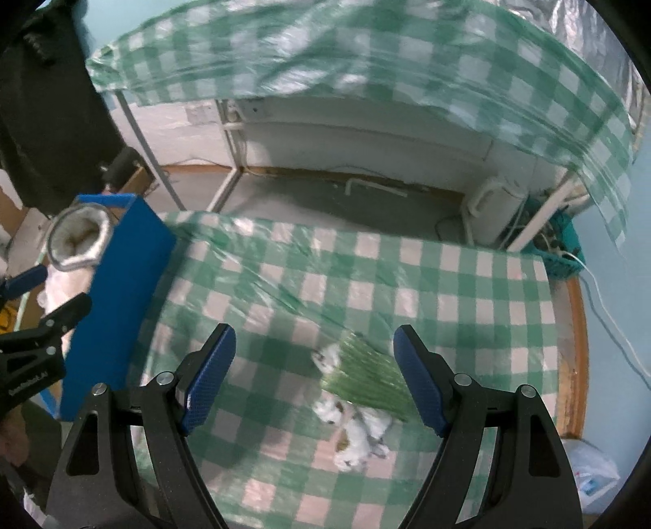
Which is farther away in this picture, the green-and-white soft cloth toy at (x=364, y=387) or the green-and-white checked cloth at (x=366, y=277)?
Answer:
The green-and-white checked cloth is the more distant one.
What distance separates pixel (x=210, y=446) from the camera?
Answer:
21.3 cm from the camera.
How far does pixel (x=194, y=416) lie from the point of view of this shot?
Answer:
The camera is 6.5 cm from pixel (x=194, y=416).
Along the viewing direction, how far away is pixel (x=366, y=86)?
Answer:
Pixel (x=366, y=86) sits about 22.8 cm away.
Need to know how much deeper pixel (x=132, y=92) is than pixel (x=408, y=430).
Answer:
That's about 4.2 cm.
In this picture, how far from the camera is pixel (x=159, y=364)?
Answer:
Approximately 25.0 cm.
